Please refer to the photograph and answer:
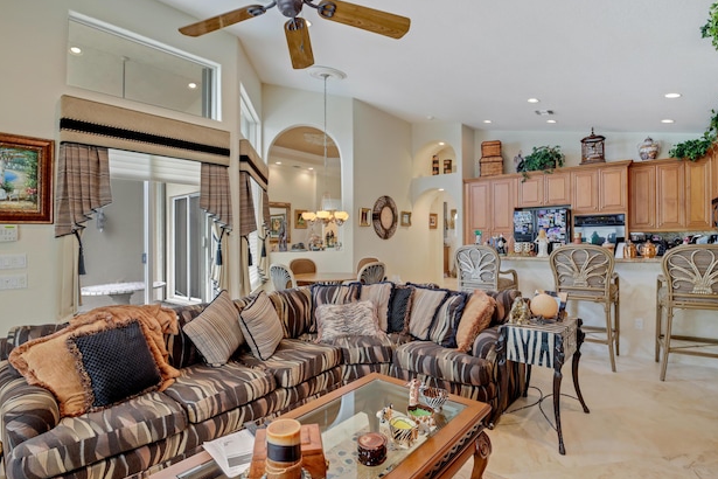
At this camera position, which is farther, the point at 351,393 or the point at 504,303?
the point at 504,303

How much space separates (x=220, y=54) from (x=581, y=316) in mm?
5134

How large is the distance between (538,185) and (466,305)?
13.7ft

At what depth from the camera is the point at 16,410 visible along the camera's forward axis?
5.49 feet

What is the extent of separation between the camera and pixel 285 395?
2.52 metres

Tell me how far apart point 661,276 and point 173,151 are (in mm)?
5095

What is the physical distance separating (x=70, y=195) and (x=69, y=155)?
13.1 inches

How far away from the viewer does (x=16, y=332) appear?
2.19 metres

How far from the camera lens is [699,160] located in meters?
5.22

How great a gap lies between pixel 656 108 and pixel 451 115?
9.04 ft

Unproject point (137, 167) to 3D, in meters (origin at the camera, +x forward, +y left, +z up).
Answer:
(3.85, 2.21, 0.72)

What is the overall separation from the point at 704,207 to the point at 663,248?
2.31 ft

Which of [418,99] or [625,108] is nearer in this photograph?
[625,108]

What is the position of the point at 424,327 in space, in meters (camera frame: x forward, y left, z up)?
(3.20, -0.54, -0.73)

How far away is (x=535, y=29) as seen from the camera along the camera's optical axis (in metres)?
3.09

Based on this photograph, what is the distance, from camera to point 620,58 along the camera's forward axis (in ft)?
10.8

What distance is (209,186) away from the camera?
4.22 meters

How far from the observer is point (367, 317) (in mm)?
3353

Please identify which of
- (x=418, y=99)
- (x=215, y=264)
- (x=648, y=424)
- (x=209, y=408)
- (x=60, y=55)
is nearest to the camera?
(x=209, y=408)

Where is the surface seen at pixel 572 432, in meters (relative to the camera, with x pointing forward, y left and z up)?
(2.58, -1.42, -1.29)

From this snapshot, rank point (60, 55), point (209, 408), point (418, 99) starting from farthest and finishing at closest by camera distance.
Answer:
point (418, 99), point (60, 55), point (209, 408)

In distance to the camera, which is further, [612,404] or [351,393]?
[612,404]

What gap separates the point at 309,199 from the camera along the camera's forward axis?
30.4ft
